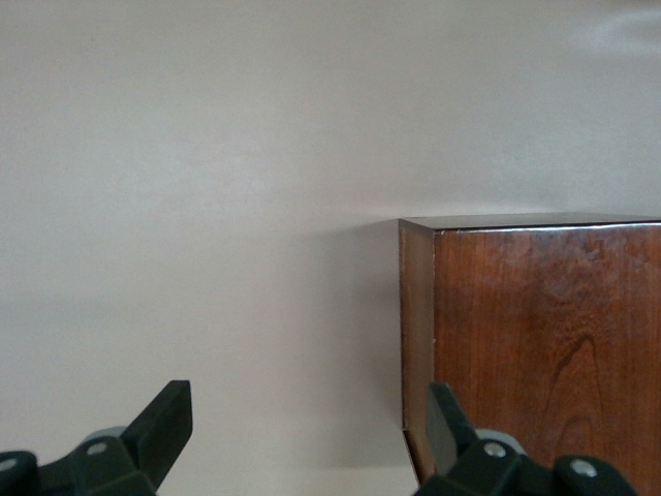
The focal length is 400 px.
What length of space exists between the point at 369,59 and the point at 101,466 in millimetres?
587

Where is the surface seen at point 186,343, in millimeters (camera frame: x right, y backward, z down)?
(-230, -623, 142)

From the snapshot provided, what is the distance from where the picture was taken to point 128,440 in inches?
4.54

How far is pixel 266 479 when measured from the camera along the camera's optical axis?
2.146ft

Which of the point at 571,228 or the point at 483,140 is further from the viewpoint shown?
the point at 483,140

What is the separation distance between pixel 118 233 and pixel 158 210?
72 mm

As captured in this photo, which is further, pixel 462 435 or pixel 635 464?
pixel 635 464

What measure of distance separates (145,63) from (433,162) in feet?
1.446

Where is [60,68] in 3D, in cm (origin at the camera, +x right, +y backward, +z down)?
(-39.2, -57.0, -26.4)

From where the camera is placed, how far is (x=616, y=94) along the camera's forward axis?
58.2cm

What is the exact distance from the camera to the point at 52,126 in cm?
58.0

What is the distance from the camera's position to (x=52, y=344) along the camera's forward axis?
622mm

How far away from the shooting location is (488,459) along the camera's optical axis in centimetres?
10.3

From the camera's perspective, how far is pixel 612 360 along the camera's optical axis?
41.2 cm

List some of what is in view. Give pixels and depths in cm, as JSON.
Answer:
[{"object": "box", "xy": [547, 352], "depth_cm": 41.0}]

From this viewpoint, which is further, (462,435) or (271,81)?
(271,81)

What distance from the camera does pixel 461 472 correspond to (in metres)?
0.090

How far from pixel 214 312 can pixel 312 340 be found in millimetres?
158
